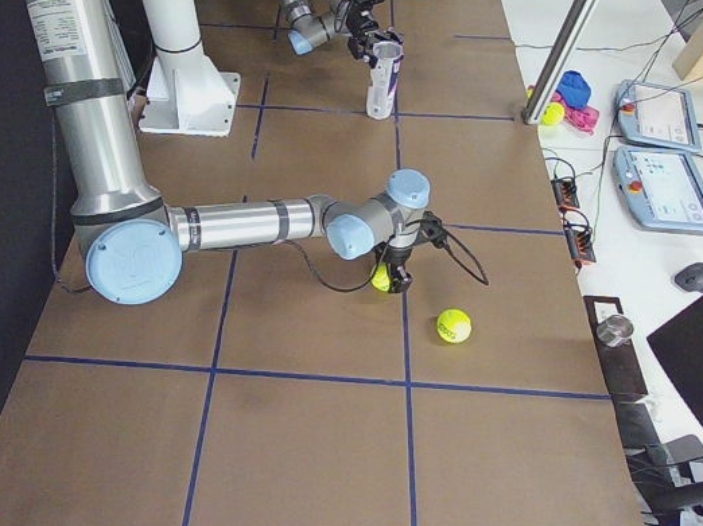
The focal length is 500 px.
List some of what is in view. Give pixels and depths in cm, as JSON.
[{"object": "yellow tennis ball", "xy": [454, 324], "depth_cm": 101.8}, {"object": "black computer mouse", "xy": [696, 276], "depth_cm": 124.4}, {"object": "silver metal cup", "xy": [614, 330], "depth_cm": 108.8}, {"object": "blue cloth", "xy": [573, 86], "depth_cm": 168.1}, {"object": "yellow ball on desk", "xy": [555, 113], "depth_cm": 154.8}]
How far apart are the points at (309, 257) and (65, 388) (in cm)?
58.2
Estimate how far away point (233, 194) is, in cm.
129.5
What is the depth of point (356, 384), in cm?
100.5
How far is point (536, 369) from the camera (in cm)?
102.8
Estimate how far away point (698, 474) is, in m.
0.979
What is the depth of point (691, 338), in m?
0.901
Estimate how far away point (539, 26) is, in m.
1.912
